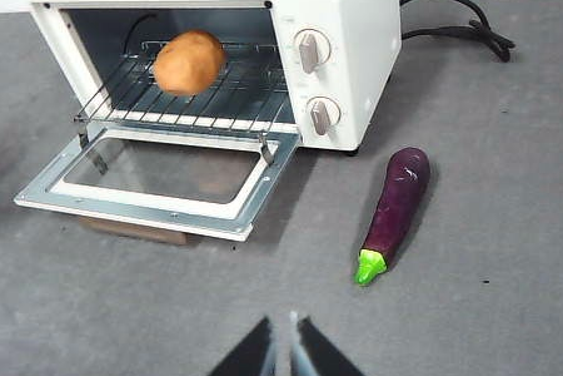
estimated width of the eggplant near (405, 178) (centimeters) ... 3.7
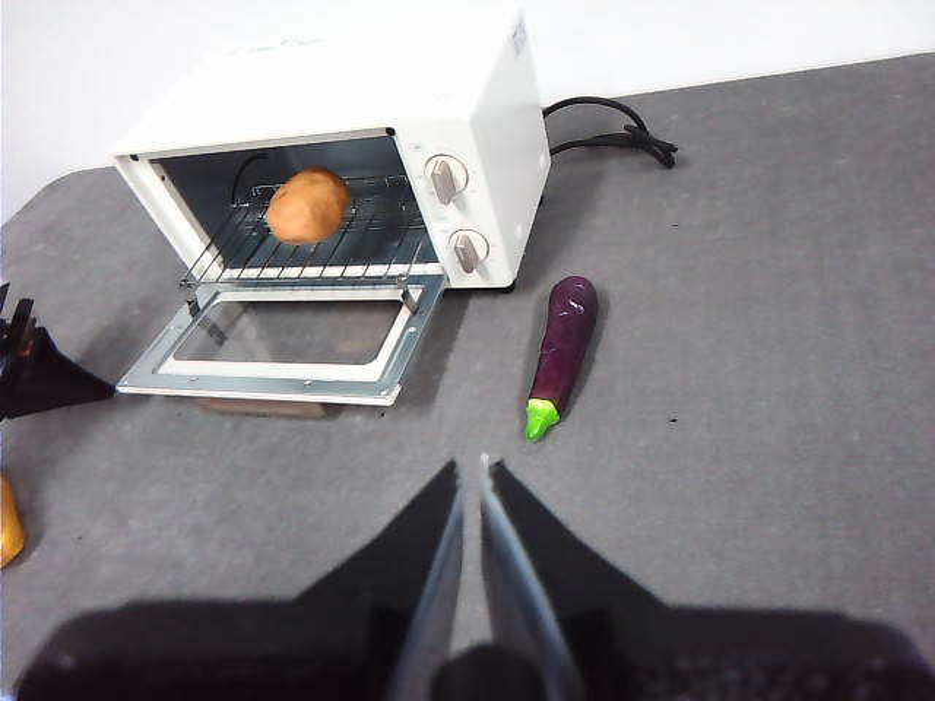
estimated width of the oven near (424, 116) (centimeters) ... 38.3
